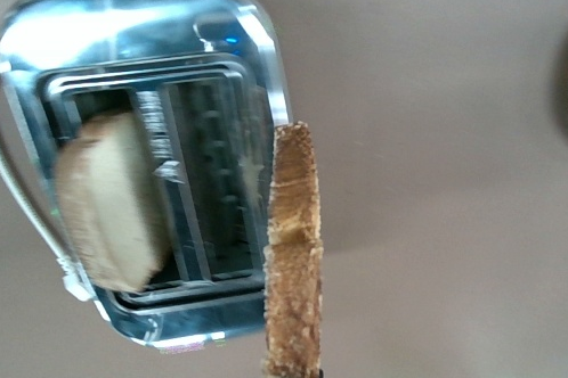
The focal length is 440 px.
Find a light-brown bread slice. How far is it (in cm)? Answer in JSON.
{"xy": [294, 280], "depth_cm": 12.3}
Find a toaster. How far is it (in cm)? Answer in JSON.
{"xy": [127, 18], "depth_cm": 22.8}
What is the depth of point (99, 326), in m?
0.53
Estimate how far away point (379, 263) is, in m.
0.54
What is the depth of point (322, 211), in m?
0.50
